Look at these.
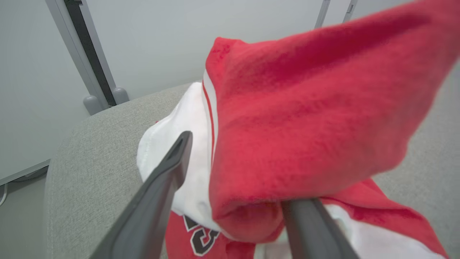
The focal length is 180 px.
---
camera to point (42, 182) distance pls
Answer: 55.3 centimeters
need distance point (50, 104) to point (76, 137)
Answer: 34.4 centimeters
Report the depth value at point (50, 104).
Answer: 45.4 centimeters
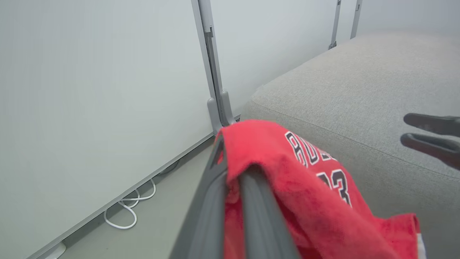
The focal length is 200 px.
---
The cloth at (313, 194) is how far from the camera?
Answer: 7.2 centimeters
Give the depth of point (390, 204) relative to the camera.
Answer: 32.9 centimeters
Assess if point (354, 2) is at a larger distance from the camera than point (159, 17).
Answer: yes
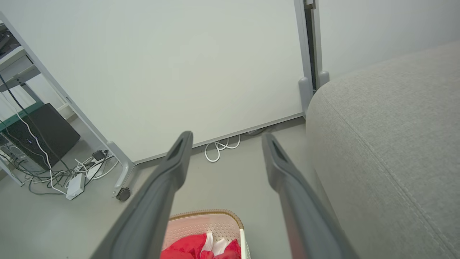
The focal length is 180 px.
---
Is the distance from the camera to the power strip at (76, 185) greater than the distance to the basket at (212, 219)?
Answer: yes
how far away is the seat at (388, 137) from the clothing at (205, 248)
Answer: 49.7 centimeters
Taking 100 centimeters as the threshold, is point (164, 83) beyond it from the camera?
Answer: no
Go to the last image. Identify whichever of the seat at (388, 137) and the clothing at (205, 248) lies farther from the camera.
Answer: the clothing
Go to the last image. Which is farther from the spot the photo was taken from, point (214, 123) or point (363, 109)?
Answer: point (214, 123)
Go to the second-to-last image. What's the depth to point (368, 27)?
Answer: 118.6 centimeters
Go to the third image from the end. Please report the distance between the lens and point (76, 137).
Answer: 24.8 centimeters
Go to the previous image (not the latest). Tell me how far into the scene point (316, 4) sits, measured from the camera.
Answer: 110.0 centimeters
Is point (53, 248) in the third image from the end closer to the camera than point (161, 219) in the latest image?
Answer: no
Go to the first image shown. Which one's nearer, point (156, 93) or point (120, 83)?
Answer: point (156, 93)
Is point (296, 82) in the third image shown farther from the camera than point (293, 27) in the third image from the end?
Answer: no
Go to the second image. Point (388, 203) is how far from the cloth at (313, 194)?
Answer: 38.0 centimeters
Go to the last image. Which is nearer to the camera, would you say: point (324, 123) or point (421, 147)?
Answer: point (421, 147)
